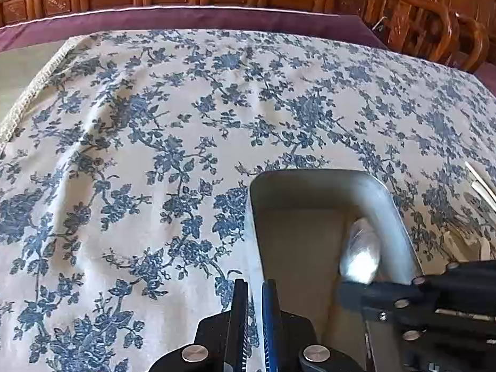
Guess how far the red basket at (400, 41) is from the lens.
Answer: This photo doesn't show any red basket.
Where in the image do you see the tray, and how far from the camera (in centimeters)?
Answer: (384, 203), 27.3 centimetres
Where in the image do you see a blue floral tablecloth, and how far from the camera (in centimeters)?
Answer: (150, 145), 34.6 centimetres
